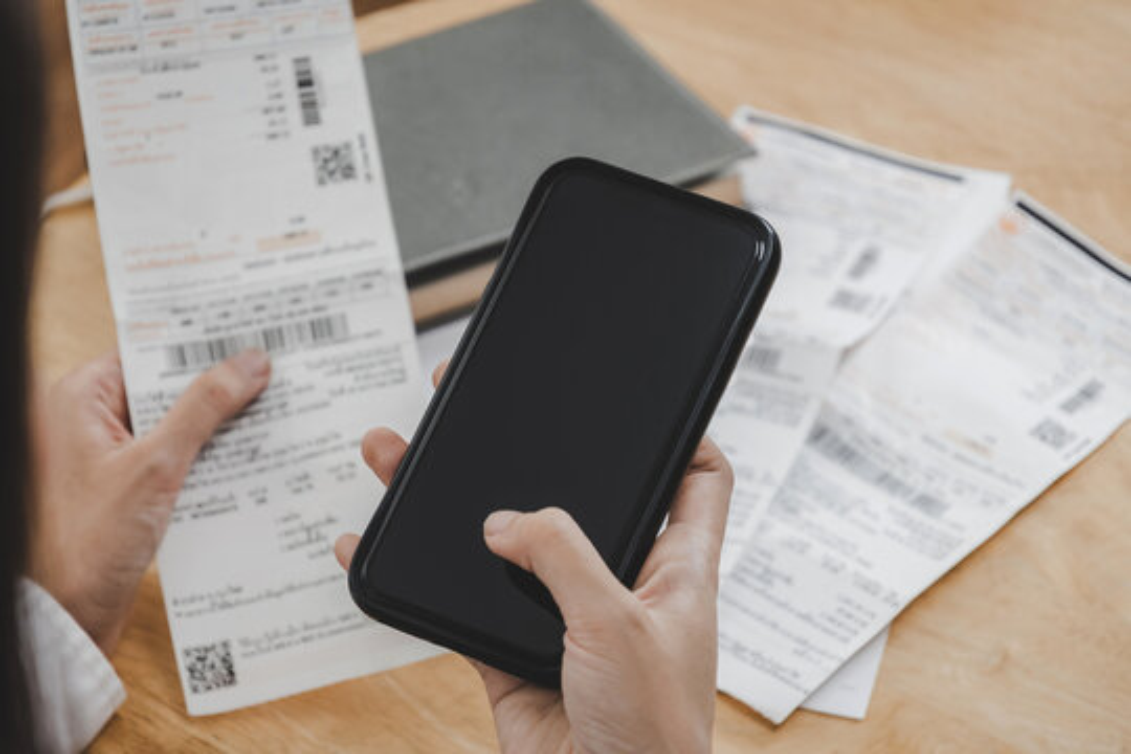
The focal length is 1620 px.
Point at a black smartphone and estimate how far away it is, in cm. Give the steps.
Position in the image: (564, 407)
Opposite edges: (422, 637), (694, 197)
Apparent size = √((694 - 422)² + (637 - 197)²) = 517 px
Physical size ≈ 14.3 cm
Depth = focal length × physical size / apparent size = 1620 × 14.3 / 517 = 44.8 cm
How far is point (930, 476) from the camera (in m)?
0.518
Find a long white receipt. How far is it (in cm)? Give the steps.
Position in the image: (928, 449)
Opposite edges: (727, 688), (1096, 248)
Apparent size = √((1096 - 727)² + (688 - 248)²) = 574 px
Physical size ≈ 18.7 cm
Depth = focal length × physical size / apparent size = 1620 × 18.7 / 574 = 52.8 cm
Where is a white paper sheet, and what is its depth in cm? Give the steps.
Position in the image: (828, 279)
Opposite edges: (723, 572), (882, 149)
Apparent size = √((882 - 723)² + (572 - 149)²) = 452 px
Physical size ≈ 16.3 cm
Depth = focal length × physical size / apparent size = 1620 × 16.3 / 452 = 58.4 cm
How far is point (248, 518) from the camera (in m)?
0.494
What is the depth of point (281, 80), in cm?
50.5
